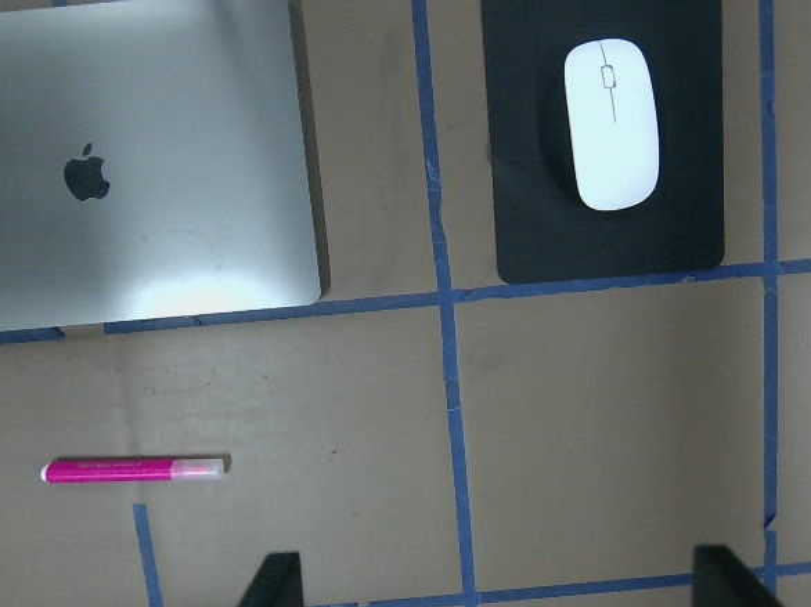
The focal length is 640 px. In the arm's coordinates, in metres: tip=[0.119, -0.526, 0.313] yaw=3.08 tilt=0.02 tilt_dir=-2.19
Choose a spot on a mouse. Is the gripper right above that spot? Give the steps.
Mouse: pixel (611, 100)
Going straight down, the gripper lands at: (458, 368)
Error right in the image ≈ 0.104 m
Error up in the image ≈ 0.184 m
Image right, in the arm's axes = (cos(yaw), sin(yaw)) = (cos(3.08), sin(3.08)) = (-0.998, 0.062)
Image up, in the arm's axes = (-sin(yaw), cos(yaw)) = (-0.062, -0.998)
Move = error right · image right + error up · image up = 0.104 · (-0.998, 0.062) + 0.184 · (-0.062, -0.998) = (-0.115, -0.177) m
Goal = tip + move = (0.119, -0.526) + (-0.115, -0.177) = (0.004, -0.703) m
Length of the move = √((-0.115)² + (-0.177)²) = 0.211 m
Lined up (within 0.02 m)? 0.211 ≥ 0.02, so no
